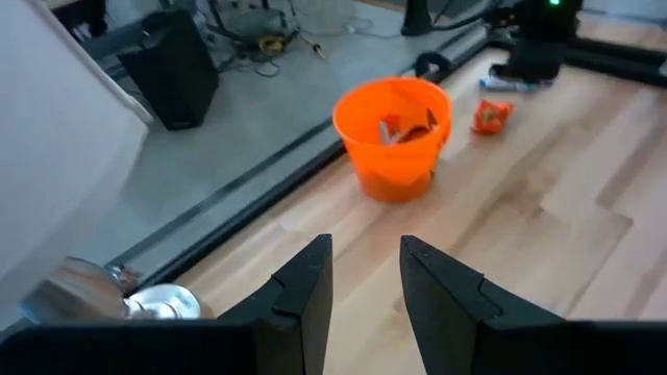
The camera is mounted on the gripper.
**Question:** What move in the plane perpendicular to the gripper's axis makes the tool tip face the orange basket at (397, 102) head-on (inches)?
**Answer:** 3.0 inches to the right and 0.4 inches up.

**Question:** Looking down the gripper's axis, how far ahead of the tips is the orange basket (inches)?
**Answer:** About 15.8 inches along the axis.

